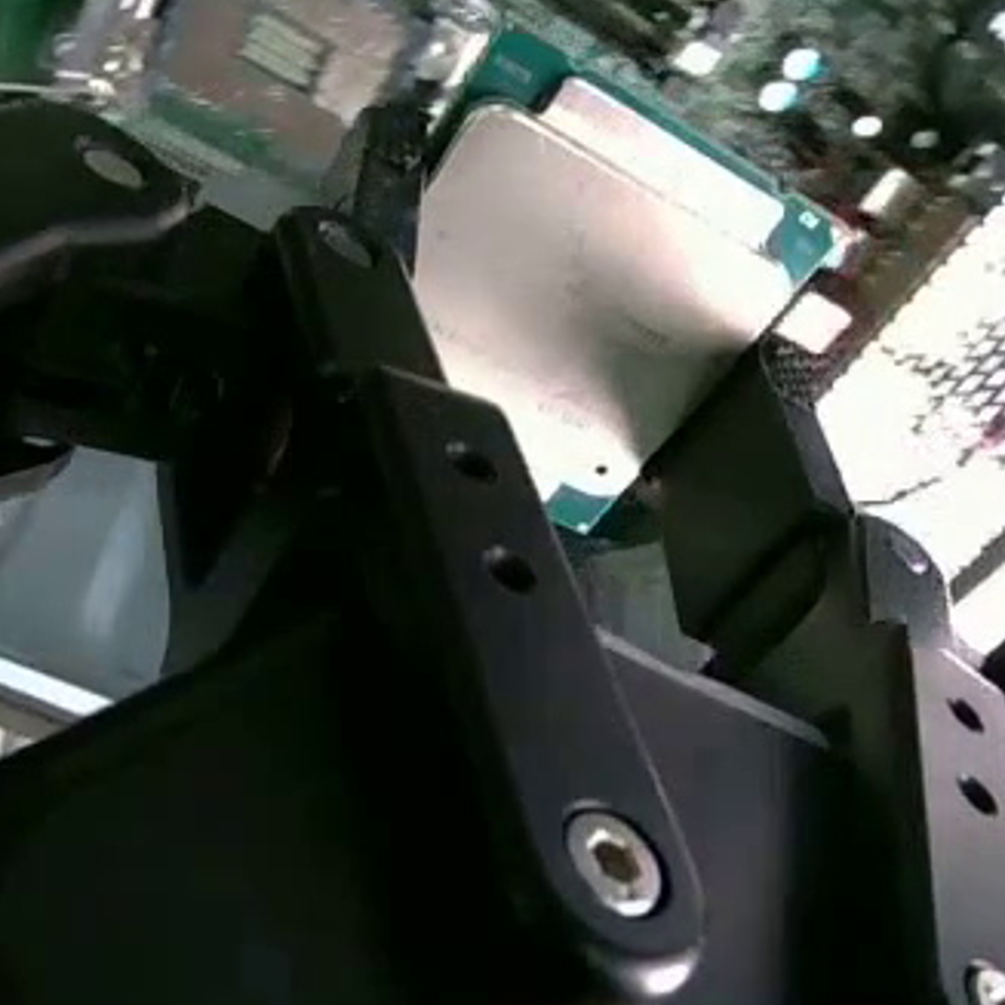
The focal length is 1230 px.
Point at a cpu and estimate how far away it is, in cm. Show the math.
Position in the image: (588, 275)
Edges: (449, 150), (708, 382)
Span in pixels = √((708 - 449)² + (382 - 150)²) = 348 px
Actual span ≈ 4.5 cm
Depth = focal length · actual span / span in pixels = 1230 · 4.5 / 348 = 15.9 cm
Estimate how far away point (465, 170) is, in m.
0.141
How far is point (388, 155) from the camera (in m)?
0.135
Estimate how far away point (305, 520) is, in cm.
9.8
